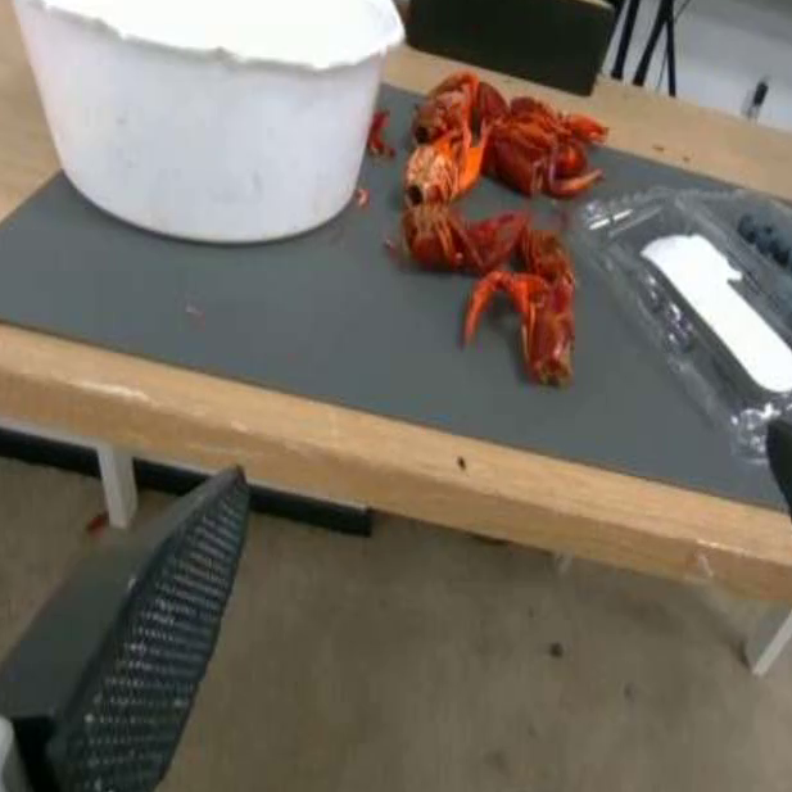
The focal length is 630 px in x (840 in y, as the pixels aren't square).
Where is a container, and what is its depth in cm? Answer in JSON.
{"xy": [209, 72], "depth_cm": 30.2}
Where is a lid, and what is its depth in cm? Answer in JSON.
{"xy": [248, 1], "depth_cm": 46.2}
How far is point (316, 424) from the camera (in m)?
0.289
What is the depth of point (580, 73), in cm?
73.3
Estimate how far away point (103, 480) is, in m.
1.238
